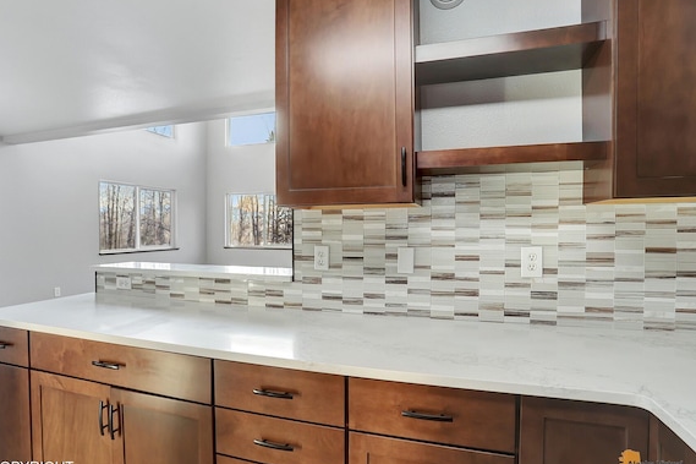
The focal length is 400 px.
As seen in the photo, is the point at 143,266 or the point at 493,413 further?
the point at 143,266

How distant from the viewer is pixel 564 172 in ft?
5.18

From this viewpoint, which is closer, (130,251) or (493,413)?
(493,413)

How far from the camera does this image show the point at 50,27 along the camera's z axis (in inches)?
86.6

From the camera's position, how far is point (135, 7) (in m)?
2.05

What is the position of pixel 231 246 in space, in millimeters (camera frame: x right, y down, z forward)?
(-2389, 298, 8173)

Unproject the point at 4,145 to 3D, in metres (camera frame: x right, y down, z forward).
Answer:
(-4.24, -1.07, 4.80)

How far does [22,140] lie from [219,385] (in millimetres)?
5153

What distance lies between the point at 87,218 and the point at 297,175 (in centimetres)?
551

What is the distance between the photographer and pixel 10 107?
143 inches

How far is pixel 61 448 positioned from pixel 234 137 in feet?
23.4

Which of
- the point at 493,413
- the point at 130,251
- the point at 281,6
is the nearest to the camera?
the point at 493,413

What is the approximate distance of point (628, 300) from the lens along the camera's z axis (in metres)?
1.55

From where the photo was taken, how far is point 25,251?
4.97m

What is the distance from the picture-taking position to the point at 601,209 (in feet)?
5.11

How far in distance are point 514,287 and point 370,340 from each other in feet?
2.14

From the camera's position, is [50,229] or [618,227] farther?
[50,229]

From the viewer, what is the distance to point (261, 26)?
2.33 metres

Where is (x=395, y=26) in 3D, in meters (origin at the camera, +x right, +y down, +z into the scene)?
(0.16, -0.70, 1.39)

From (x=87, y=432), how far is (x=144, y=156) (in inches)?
237

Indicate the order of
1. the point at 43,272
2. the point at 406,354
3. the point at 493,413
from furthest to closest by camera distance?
the point at 43,272, the point at 406,354, the point at 493,413

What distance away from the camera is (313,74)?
4.86 ft

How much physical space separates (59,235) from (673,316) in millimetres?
6391
